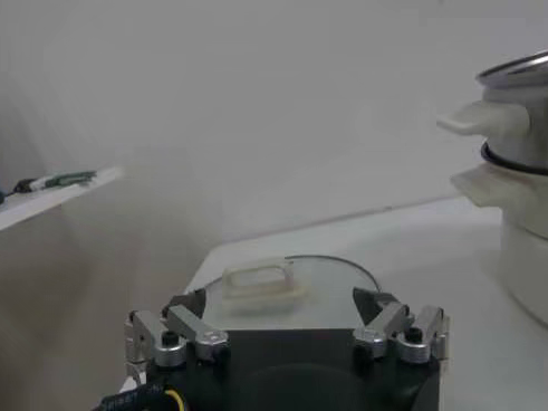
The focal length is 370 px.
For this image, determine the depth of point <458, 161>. 65.1 cm
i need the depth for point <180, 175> 71.8 cm
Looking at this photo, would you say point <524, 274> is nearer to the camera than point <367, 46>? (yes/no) yes
